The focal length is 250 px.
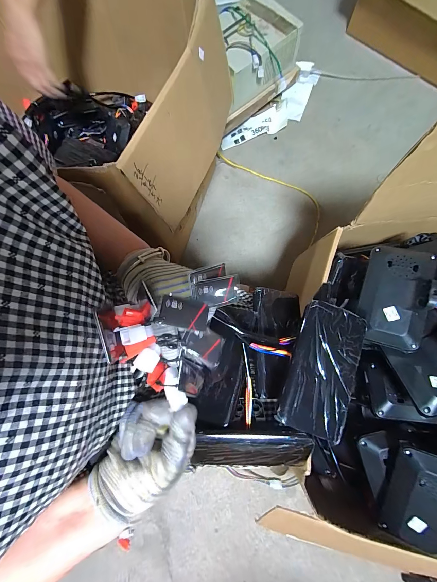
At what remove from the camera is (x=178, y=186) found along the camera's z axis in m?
0.533

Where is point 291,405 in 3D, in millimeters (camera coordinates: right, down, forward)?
(88, 139, 307)

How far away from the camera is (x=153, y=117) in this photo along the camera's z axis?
0.419 meters

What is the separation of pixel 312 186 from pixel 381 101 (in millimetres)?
501

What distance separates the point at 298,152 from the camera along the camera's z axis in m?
0.971

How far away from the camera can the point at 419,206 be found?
0.428 metres

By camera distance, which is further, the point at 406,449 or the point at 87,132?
the point at 87,132

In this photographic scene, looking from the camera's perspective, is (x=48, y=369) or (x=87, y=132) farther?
(x=87, y=132)

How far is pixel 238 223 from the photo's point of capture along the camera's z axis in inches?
36.17

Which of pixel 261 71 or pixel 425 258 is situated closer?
pixel 425 258

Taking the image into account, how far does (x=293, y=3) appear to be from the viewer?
3.487ft

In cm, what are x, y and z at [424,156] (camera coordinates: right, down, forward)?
(25.7, -16.8, 31.8)

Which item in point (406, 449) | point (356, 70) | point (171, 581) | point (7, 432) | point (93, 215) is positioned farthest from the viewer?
point (356, 70)

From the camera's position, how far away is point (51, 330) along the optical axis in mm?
188

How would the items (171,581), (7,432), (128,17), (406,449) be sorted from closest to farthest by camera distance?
1. (7,432)
2. (406,449)
3. (128,17)
4. (171,581)

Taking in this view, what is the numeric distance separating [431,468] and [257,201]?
2.725 ft

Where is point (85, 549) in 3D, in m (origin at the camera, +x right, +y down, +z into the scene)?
(-0.127, 0.248, 0.244)

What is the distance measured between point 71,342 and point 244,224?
0.798 m

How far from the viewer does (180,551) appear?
73.2 cm

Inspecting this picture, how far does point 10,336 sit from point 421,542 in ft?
1.914

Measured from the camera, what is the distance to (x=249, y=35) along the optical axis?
31.54 inches

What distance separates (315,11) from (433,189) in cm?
123.0

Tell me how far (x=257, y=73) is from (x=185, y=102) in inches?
20.76
